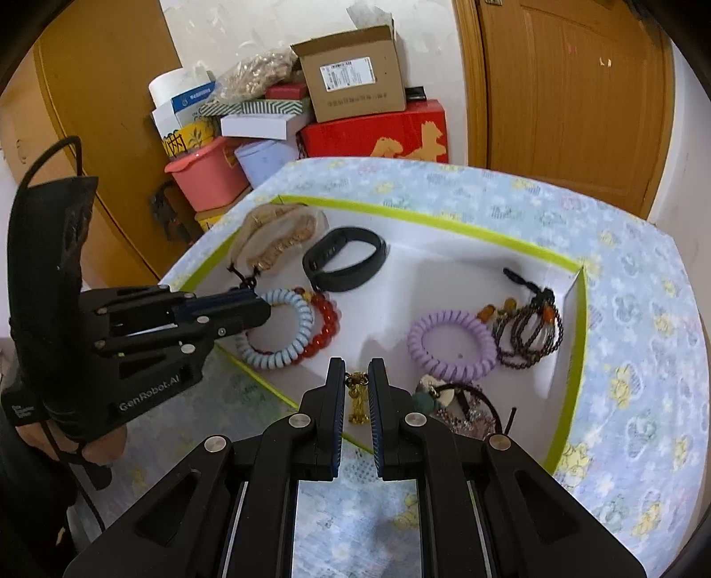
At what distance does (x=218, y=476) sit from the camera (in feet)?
0.162

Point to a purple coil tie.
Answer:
(451,347)

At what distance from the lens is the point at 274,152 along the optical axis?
2.063 ft

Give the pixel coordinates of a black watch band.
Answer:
[345,260]

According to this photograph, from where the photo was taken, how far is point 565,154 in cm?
61.2

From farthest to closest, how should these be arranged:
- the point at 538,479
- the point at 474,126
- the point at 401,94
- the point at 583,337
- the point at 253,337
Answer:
1. the point at 474,126
2. the point at 401,94
3. the point at 253,337
4. the point at 583,337
5. the point at 538,479

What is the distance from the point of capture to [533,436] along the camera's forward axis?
0.356 feet

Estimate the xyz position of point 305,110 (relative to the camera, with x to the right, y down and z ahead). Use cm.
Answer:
(-12.8, -50.0, 59.6)

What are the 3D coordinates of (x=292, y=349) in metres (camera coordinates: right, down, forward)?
(-0.038, 0.032, 0.165)

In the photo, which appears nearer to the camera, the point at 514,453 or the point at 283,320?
the point at 514,453

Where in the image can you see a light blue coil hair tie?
[302,320]

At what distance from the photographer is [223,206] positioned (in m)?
0.768

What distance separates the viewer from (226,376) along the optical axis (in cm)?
17.6

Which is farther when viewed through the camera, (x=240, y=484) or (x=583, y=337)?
(x=583, y=337)

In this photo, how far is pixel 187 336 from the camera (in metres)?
0.118

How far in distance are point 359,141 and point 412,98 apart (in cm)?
23.1

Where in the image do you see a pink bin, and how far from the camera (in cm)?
(209,174), 66.5 cm

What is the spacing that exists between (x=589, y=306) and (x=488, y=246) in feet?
0.268

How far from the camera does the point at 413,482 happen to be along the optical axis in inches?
4.46

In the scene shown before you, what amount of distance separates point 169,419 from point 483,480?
0.211 m

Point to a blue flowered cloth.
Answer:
(645, 356)

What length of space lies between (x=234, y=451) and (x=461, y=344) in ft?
0.435

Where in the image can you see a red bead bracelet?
(327, 320)
